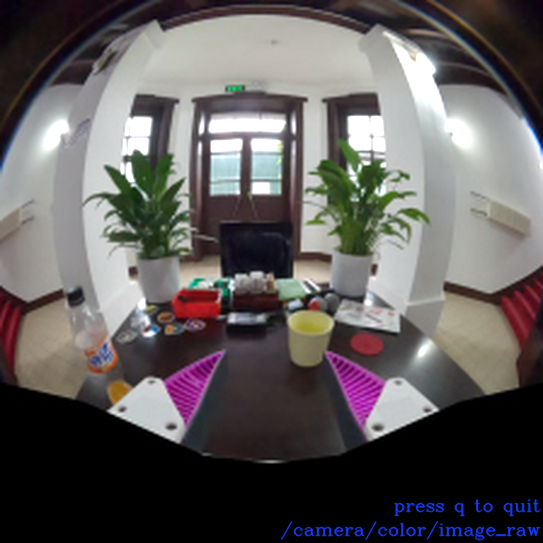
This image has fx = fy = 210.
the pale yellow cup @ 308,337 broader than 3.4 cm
yes
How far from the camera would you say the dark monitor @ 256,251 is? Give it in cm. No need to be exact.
about 115 cm
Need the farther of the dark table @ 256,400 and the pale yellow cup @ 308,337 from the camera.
the pale yellow cup
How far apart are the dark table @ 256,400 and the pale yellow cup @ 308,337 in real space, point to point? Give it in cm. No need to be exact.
about 16 cm
